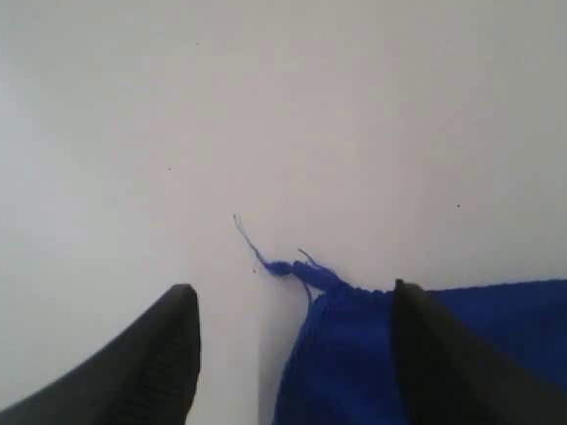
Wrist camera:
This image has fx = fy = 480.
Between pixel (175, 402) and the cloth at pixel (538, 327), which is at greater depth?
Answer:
the cloth at pixel (538, 327)
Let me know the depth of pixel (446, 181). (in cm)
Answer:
20.5 centimeters
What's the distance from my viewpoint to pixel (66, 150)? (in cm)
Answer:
23.6 centimeters
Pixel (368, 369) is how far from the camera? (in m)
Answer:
0.166 meters
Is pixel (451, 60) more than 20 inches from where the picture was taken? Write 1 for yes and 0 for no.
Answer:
0
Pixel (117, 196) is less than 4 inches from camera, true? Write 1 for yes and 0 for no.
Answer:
0
